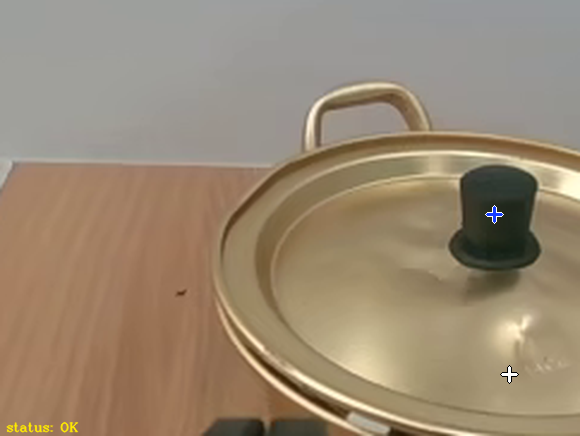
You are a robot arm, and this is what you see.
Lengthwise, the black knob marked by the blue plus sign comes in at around 3.3 cm.
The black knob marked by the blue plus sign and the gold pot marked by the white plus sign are 5.1 cm apart.
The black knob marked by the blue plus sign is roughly 2.1 cm across.
